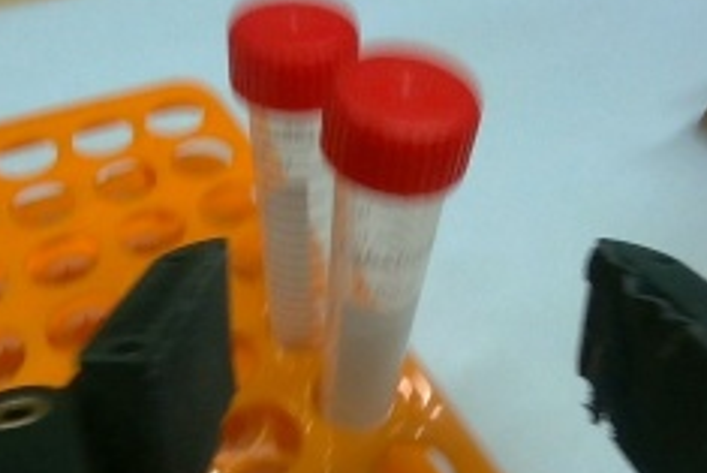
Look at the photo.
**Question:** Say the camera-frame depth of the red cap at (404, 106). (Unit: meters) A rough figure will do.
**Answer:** 0.08 meters

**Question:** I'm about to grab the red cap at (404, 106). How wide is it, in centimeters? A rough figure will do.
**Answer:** 2 centimeters

